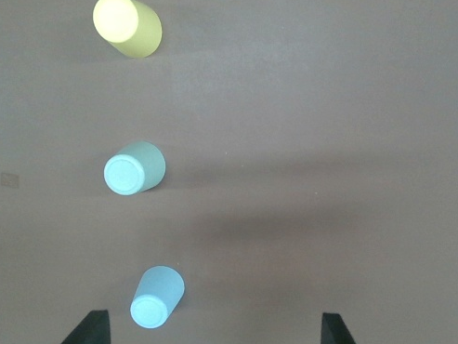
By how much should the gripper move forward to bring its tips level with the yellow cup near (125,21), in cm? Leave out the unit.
30.3
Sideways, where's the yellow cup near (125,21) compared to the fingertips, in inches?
left by 5.1
